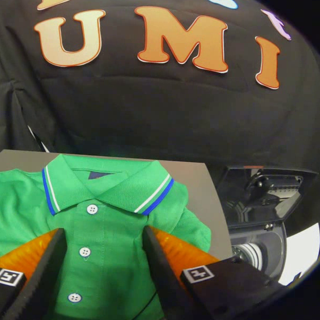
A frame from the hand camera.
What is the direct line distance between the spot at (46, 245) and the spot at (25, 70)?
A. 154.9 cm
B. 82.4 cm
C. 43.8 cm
B
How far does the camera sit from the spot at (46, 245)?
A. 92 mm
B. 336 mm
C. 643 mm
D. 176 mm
A
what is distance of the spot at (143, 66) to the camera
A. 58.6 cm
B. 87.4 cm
A
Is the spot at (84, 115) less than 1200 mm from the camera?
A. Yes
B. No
A
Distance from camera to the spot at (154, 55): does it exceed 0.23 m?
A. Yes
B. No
A
